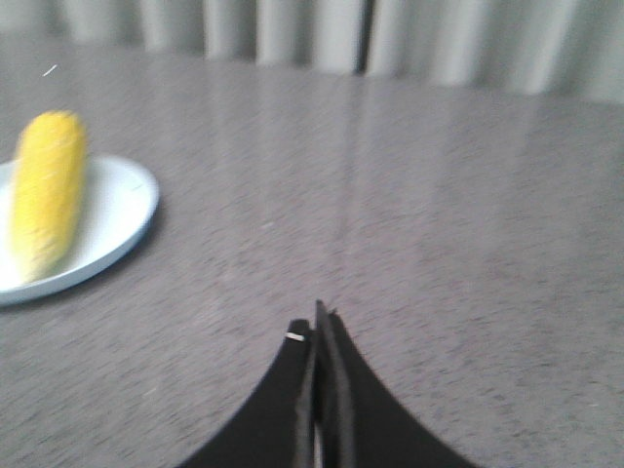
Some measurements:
(1) From this vantage point, how far off is the plate at column 117, row 209 in cm?
Solution: 42.5 centimeters
(2) Of point column 371, row 418 and the corn at column 48, row 190, which lies nearer to the camera?
Solution: point column 371, row 418
(3) Please report the distance between the lens and point column 340, row 166. I need it in cm.
Solution: 51.0 centimeters
(4) Which one is closer to the lens, point column 301, row 165 or point column 228, row 245, in this image?
Solution: point column 228, row 245
(5) How much farther off is point column 107, row 151 than point column 490, row 346 in cm?
Solution: 20.1 centimeters
(6) depth from camera for point column 54, row 330
I need it in cm.
Solution: 31.4 centimeters
